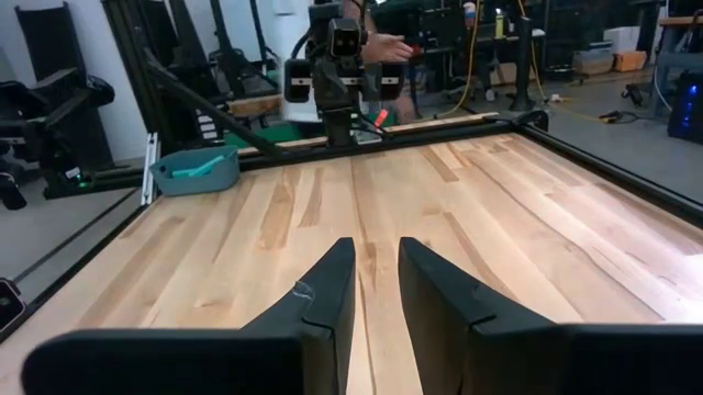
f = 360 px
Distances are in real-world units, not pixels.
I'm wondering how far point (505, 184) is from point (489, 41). The real-world distance between point (489, 41) and point (505, 184) is approximately 480.4 centimetres.
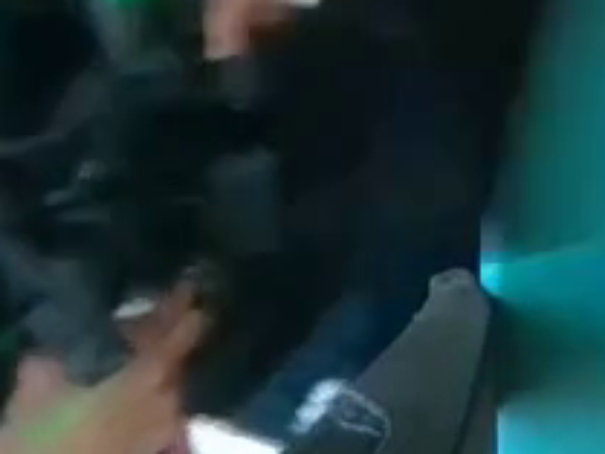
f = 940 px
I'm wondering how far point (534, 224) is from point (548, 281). The real-world distance between point (548, 281) and point (534, 224) is approximately 0.6 centimetres.
